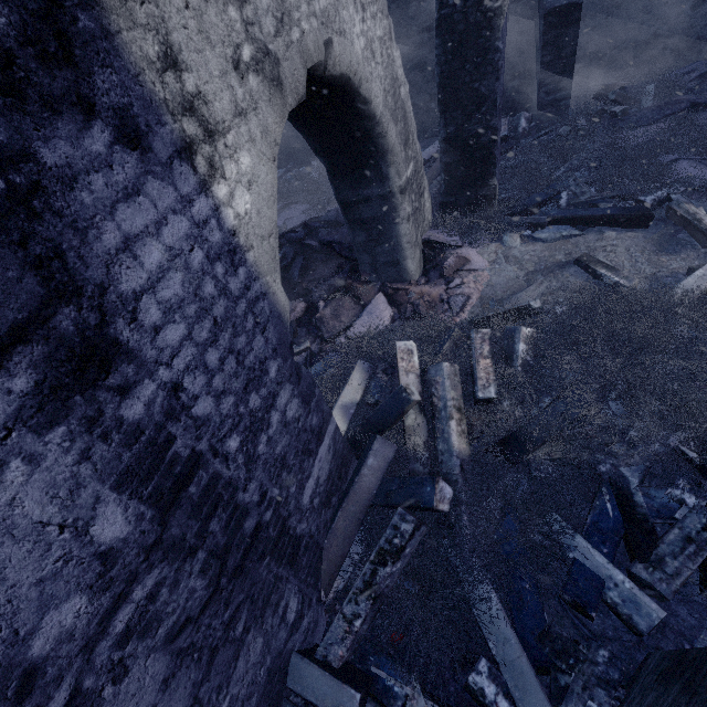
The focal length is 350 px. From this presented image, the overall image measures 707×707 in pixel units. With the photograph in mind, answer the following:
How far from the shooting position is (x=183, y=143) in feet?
4.83

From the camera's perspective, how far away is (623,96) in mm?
6777

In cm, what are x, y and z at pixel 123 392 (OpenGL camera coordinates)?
(-82, -14, -126)

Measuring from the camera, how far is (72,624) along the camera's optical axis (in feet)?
3.79

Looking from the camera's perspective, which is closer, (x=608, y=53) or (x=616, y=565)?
(x=616, y=565)

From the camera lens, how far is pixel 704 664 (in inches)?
62.5

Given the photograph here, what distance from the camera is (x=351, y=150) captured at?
3.95 metres

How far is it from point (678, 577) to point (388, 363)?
2.80m

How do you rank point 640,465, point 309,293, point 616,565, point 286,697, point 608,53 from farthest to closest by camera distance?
point 608,53
point 309,293
point 640,465
point 616,565
point 286,697

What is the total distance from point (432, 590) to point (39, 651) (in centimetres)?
243

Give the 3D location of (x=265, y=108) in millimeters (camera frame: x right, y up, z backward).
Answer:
(-485, 1350, -1950)

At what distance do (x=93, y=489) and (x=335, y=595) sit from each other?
2.50 m

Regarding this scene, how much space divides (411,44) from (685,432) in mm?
9445

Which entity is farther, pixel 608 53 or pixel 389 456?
pixel 608 53

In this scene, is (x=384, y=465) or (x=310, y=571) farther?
(x=384, y=465)

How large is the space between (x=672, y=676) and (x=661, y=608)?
2.08ft

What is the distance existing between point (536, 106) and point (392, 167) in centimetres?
579

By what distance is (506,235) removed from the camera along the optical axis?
206 inches

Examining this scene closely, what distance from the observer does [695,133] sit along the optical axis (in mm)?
5488

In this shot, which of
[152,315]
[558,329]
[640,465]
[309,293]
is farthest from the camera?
[309,293]

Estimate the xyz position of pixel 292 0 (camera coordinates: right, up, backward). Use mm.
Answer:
(-373, 2149, -2152)

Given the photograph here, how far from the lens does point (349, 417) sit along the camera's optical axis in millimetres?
3607

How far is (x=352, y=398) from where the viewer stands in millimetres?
3764
